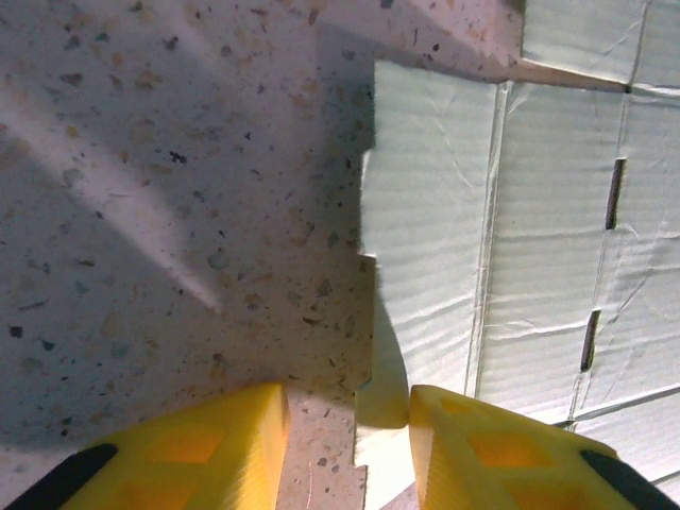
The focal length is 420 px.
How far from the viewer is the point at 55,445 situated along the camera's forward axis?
0.254ft

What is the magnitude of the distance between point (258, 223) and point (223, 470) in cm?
4.4

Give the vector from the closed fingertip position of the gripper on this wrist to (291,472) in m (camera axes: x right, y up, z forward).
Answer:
(-0.013, -0.018, 0.006)

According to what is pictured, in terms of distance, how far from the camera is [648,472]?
0.159m

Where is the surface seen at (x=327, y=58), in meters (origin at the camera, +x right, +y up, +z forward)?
(-0.002, 0.038, 0.081)

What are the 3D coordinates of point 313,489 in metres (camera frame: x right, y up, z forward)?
(-0.006, -0.058, 0.102)

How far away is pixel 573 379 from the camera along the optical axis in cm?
13.0

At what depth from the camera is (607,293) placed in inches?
5.02

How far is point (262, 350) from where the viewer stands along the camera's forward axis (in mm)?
89

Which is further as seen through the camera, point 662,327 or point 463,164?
point 662,327

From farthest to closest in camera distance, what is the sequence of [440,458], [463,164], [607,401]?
1. [607,401]
2. [463,164]
3. [440,458]

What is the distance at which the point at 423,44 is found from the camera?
88 mm

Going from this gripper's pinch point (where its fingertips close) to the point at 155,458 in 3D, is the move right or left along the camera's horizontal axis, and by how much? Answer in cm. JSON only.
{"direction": "left", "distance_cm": 3.0}

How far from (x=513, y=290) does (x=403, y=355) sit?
0.120 ft

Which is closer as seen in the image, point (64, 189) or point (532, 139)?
point (64, 189)

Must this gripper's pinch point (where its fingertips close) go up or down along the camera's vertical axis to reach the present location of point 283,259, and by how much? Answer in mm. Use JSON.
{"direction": "up", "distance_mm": 33}

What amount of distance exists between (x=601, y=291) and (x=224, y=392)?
114 mm

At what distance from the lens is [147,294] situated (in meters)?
0.078

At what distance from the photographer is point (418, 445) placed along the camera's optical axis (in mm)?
80

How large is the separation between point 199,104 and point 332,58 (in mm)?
27

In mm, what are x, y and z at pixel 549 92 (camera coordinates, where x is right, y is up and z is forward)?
(53, 41, 103)

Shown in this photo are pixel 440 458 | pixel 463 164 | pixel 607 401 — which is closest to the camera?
pixel 440 458

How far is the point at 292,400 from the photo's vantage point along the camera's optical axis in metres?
0.094

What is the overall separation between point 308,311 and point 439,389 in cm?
3.2

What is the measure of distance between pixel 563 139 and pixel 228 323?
0.096m

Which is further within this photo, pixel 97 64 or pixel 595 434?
pixel 595 434

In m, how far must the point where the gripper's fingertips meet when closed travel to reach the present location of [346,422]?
0.011
